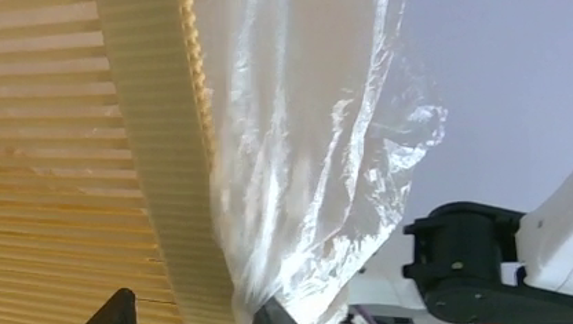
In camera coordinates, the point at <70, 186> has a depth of 16 cm.
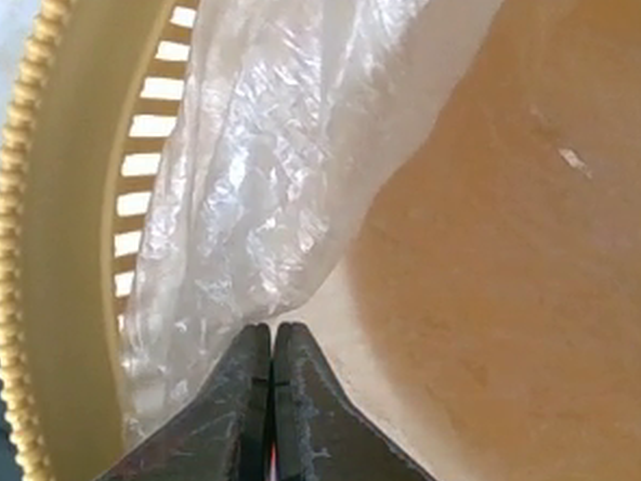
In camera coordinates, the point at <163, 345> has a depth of 14 cm.
